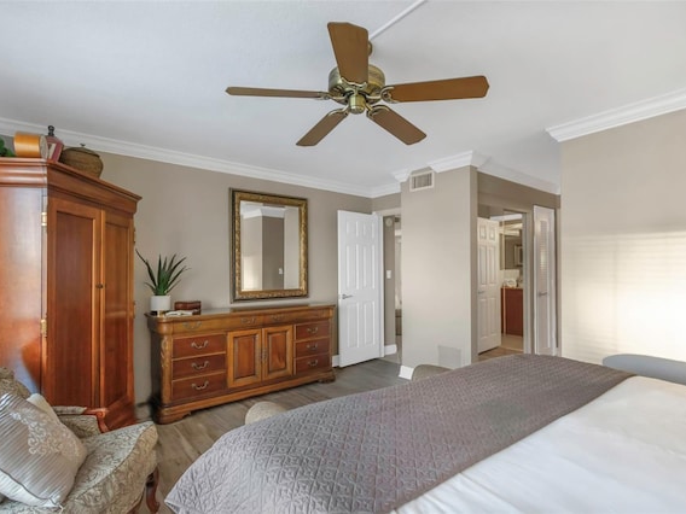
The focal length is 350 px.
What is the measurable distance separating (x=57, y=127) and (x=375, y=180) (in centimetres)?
313

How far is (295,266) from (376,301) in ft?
4.20

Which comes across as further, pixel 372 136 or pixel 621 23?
pixel 372 136

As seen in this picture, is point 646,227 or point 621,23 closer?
point 621,23

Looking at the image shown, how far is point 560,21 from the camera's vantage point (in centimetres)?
156

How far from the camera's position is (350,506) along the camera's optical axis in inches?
30.9

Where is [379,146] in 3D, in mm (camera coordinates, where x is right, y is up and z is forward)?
(344, 1018, 3241)

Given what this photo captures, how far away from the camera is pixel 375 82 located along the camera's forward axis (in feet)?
5.53

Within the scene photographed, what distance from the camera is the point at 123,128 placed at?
2.87m

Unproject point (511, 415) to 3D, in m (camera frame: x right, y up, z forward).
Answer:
(0.60, -0.56, 1.23)

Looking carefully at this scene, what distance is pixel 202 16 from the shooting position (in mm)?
1587

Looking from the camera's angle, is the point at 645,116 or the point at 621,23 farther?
the point at 645,116

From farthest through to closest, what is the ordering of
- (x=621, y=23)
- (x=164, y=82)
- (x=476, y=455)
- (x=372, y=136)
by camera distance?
(x=372, y=136)
(x=164, y=82)
(x=621, y=23)
(x=476, y=455)

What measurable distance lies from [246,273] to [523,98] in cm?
307

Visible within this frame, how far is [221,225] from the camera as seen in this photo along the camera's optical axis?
3.80m

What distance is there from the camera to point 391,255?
5.28 meters

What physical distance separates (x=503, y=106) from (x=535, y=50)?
2.14ft

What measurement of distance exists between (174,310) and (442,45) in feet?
9.91

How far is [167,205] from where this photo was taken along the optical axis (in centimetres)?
347

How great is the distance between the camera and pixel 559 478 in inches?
33.6

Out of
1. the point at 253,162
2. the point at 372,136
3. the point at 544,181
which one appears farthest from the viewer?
the point at 544,181

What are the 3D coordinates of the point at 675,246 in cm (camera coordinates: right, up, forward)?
(220, 7, 225)

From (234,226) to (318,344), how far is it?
1.58m
